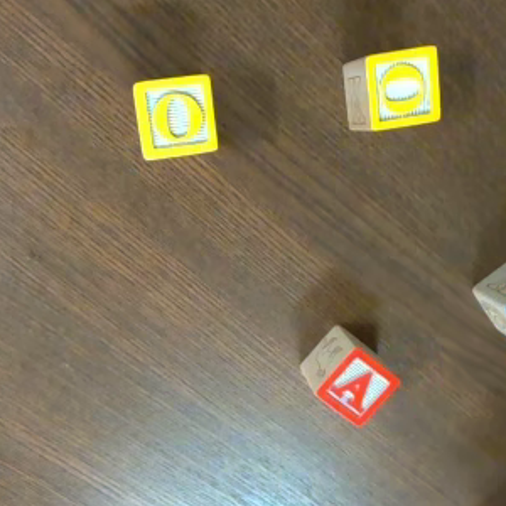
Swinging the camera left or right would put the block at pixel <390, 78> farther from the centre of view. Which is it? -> left
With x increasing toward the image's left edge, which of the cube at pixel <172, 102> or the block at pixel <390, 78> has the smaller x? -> the block
